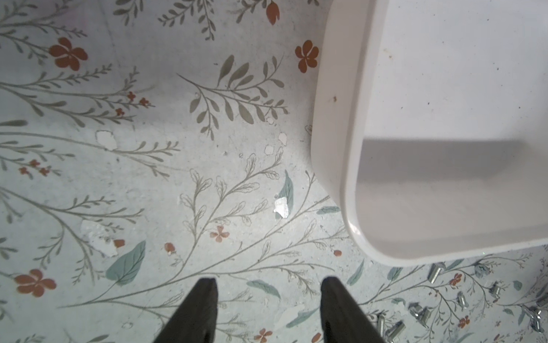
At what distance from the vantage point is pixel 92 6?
4.51 inches

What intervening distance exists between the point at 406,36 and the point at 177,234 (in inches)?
7.52

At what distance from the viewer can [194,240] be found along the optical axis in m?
0.171

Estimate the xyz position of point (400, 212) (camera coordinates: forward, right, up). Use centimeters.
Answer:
(17.4, 8.8, -2.7)

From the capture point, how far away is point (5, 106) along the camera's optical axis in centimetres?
12.0

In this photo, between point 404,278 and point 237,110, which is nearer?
point 237,110

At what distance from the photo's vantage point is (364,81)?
93 millimetres

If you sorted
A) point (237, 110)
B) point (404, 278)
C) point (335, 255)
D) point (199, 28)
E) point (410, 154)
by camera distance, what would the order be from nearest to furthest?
point (199, 28)
point (237, 110)
point (410, 154)
point (335, 255)
point (404, 278)

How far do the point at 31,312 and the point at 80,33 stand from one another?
16.0 centimetres

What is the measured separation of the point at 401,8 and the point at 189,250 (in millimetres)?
200

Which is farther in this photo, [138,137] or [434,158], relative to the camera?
[434,158]

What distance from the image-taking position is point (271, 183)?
0.565 ft

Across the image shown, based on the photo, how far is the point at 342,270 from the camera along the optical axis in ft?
0.711

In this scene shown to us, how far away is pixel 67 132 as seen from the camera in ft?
0.427

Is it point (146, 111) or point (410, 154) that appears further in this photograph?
point (410, 154)

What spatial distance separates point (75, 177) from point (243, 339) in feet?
0.554

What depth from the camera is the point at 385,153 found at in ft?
0.594

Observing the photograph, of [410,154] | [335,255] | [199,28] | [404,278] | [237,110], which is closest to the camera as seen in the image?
[199,28]

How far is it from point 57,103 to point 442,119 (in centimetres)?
24.3

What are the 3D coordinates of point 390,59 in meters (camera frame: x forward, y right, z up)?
(0.157, 0.076, 0.069)

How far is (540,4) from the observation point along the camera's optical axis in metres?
0.166

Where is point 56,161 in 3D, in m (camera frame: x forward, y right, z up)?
(0.134, -0.117, 0.005)

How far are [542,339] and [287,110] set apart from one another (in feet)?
1.609
